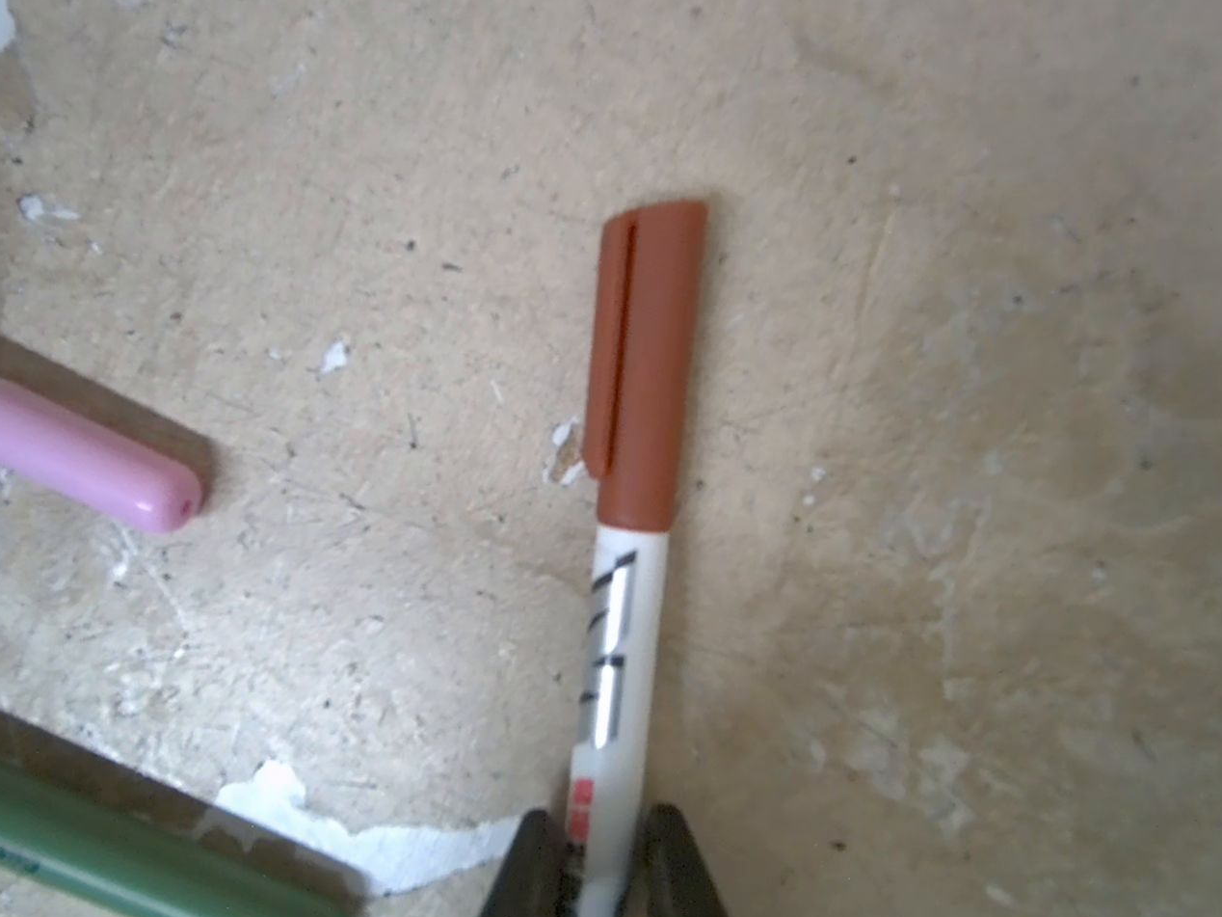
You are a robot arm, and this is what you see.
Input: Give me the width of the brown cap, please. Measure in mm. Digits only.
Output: 14
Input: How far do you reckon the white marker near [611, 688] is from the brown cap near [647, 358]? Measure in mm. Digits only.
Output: 42
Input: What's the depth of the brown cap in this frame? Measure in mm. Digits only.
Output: 87
